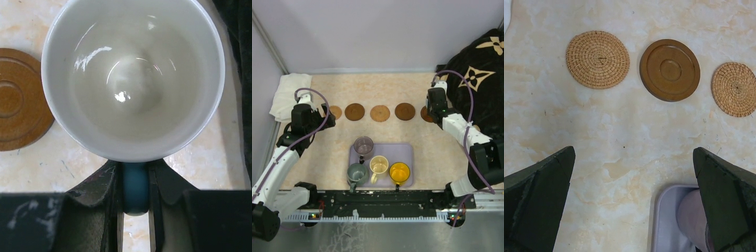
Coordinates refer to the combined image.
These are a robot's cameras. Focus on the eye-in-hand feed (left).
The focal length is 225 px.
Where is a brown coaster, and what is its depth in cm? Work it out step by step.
Pixel: (3, 100)
Edge pixels: (7, 49), (7, 150)
Apparent size = 150 − 49 = 101 px
Physical size ≈ 10.7 cm
Depth = focal length × physical size ÷ apparent size = 225 × 10.7 ÷ 101 = 23.8 cm
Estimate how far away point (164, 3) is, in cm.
11.1
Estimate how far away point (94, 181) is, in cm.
8.5
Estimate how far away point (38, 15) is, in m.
0.250
